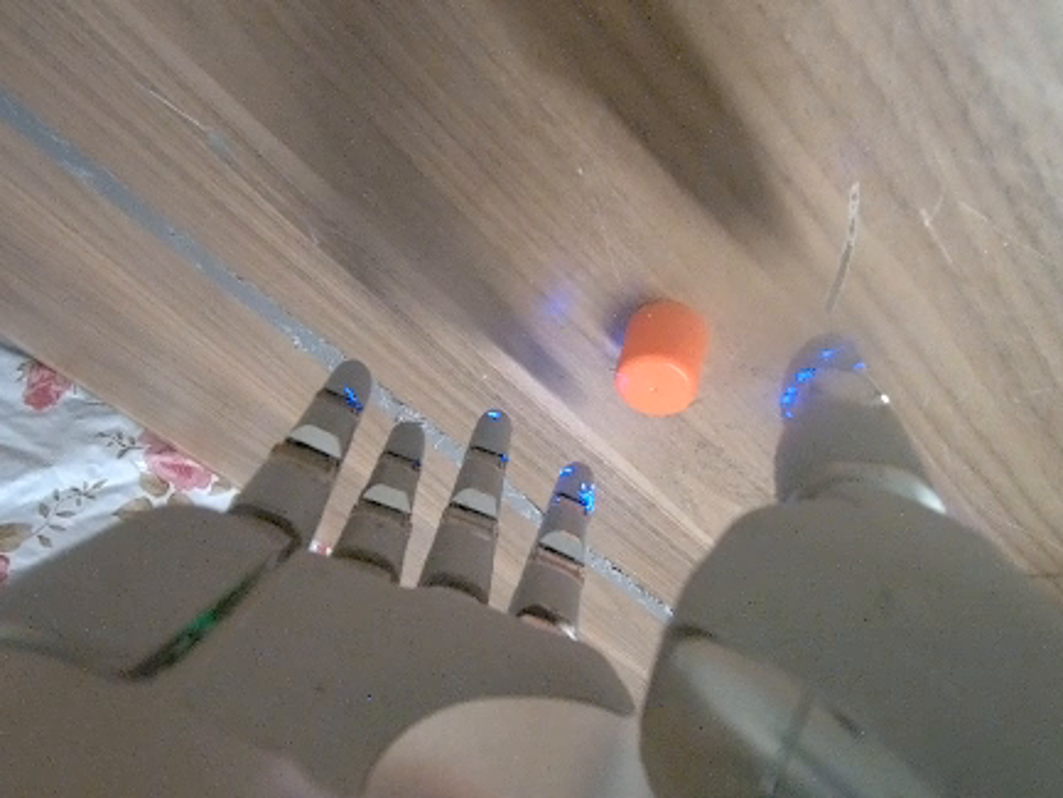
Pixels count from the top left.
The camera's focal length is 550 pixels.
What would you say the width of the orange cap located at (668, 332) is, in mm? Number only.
24
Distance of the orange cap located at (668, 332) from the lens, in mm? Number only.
174
